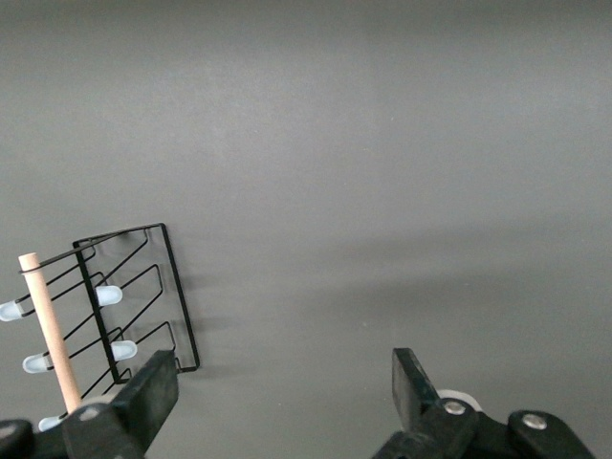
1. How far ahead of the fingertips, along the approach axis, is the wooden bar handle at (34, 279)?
126 millimetres
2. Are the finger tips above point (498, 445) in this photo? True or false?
true
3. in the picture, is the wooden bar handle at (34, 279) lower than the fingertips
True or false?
false
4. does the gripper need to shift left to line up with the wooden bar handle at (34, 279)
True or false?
true
